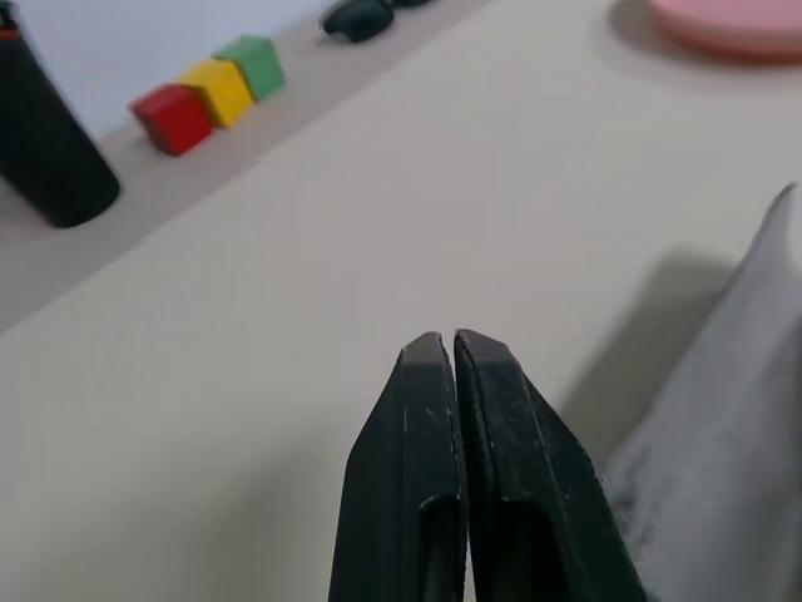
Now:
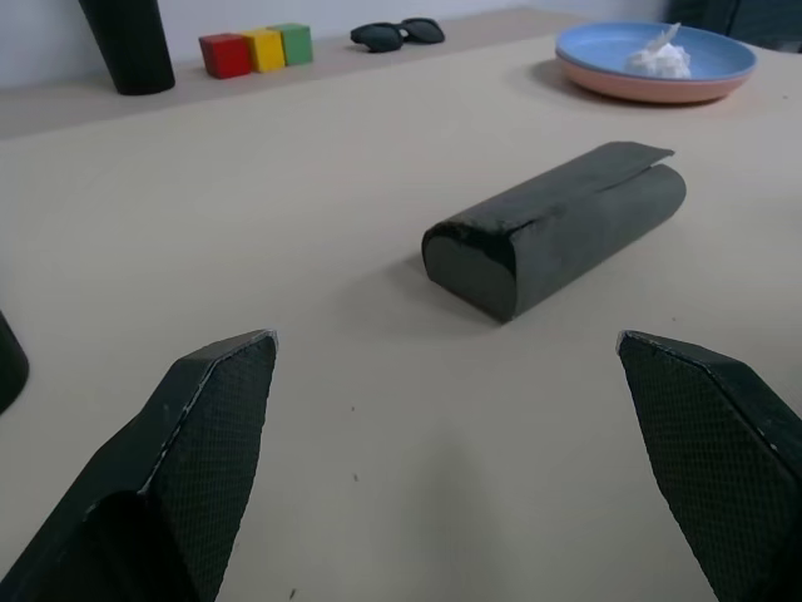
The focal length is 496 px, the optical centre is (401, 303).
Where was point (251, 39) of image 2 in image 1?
[201, 89]
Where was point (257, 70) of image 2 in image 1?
[220, 125]
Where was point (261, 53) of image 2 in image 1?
[219, 101]
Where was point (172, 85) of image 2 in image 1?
[117, 194]
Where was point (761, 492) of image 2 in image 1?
on the gripper
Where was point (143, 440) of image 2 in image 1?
on the gripper
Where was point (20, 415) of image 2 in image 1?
out of view
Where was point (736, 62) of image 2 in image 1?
out of view
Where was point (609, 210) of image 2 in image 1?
out of view
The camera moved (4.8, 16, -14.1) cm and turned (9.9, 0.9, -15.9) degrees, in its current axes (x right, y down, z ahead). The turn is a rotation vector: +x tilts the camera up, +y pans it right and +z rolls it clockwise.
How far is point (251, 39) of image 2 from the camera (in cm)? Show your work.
Same point in image 1: (201, 89)
Lens distortion: small
Corrected for the turn = (201, 89) rotated by (-9.9, -0.9, 15.9) degrees = (256, 139)
Parallax in y = 139 - 39 = 100 px
Pixels from centre = 139 - 303 = -164 px
Depth = (focal length · move down - pixels from centre · move ahead) / parallax = (496 · 16 - (-164) · (-14.1)) / 100 = (7936 - 2312.4) / 100 = 5623.6 / 100 = 56.2 cm
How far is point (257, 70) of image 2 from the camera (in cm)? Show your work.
Same point in image 1: (220, 125)
Lens distortion: small
Corrected for the turn = (220, 125) rotated by (-9.9, -0.9, 15.9) degrees = (263, 174)
Parallax in y = 174 - 70 = 104 px
Pixels from centre = 174 - 303 = -129 px
Depth = (focal length · move down - pixels from centre · move ahead) / parallax = (496 · 16 - (-129) · (-14.1)) / 104 = (7936 - 1818.9) / 104 = 6117.1 / 104 = 58.8 cm
